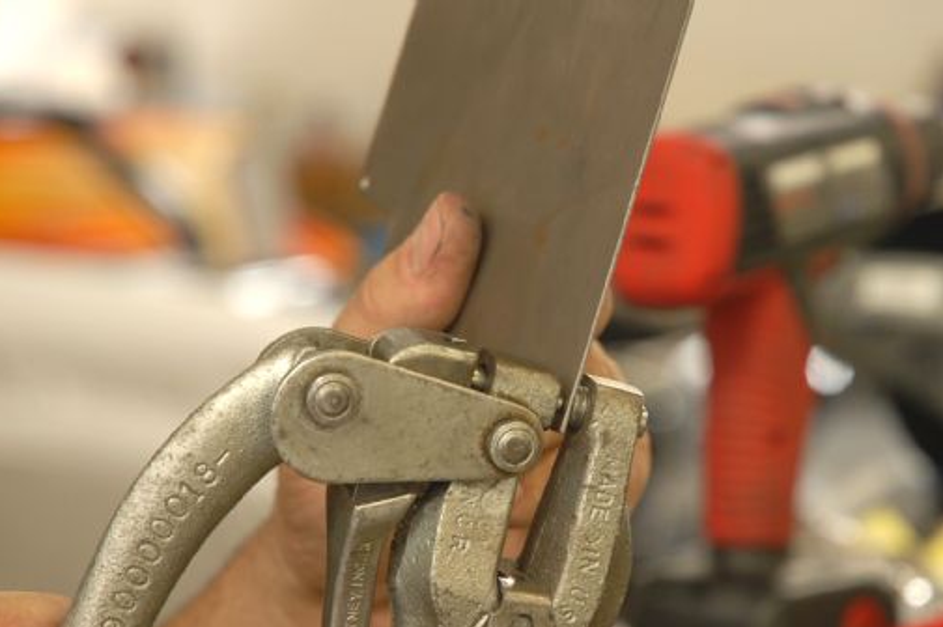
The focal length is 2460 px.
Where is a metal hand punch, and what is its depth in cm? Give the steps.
Location: (413, 504)
Edges: (116, 515), (626, 555)
Apparent size = sqrt((626 - 116)**2 + (555 - 515)**2) = 512 px
Real size ~ 12.1 cm
Depth = focal length * real size / apparent size = 2460 * 12.1 / 512 = 58.1 cm
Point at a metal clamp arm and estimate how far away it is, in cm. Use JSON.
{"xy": [180, 510], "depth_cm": 57.5}
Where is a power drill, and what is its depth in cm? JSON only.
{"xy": [760, 411], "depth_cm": 92.3}
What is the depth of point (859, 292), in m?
0.928
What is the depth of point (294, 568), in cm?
77.3
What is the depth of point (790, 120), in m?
0.924
